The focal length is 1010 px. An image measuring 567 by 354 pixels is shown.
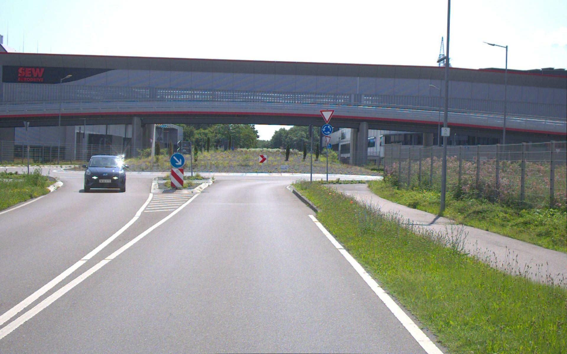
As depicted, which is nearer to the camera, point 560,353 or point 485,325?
point 560,353

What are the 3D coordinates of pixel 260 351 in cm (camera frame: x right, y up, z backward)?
(-16, -136, -775)

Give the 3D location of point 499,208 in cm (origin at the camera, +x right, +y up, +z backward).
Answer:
(547, -87, -2539)

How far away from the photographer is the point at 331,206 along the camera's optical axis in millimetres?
27060

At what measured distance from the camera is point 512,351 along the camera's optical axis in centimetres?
739

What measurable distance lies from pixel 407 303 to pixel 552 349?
324 centimetres

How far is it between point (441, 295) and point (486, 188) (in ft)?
66.1

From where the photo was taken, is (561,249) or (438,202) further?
(438,202)

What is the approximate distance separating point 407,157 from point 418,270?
3308cm

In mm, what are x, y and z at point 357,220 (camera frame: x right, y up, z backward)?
(1626, -997, -21753)

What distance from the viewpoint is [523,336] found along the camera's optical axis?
7.73m

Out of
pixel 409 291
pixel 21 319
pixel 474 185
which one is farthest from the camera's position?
pixel 474 185

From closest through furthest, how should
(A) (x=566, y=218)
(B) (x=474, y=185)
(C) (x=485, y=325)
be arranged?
(C) (x=485, y=325)
(A) (x=566, y=218)
(B) (x=474, y=185)

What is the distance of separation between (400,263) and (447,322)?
4.48 m

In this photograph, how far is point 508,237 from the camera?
2061 cm

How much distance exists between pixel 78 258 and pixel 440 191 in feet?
66.6

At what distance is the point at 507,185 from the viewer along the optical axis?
89.3 feet

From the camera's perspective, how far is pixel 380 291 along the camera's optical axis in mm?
11214

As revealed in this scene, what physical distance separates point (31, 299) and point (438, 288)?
424 centimetres

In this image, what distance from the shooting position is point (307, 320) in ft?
30.5

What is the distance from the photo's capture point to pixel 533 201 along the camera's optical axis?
964 inches

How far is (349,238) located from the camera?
18.0 metres

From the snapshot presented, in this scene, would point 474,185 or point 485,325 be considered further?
point 474,185
